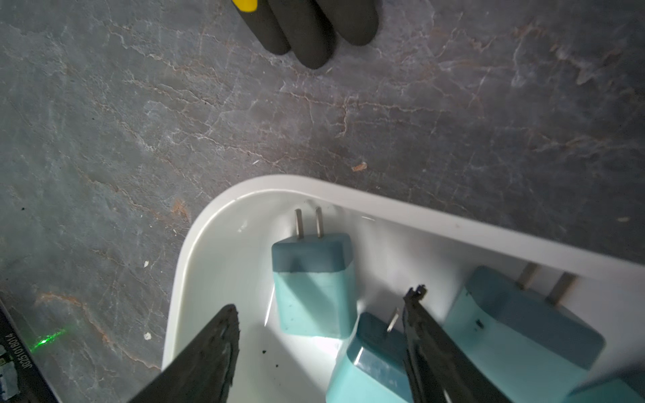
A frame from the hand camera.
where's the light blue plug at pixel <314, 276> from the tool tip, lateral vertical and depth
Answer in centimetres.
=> left by 0.3 centimeters, then up by 0.3 centimeters, then forward by 2.4 centimeters
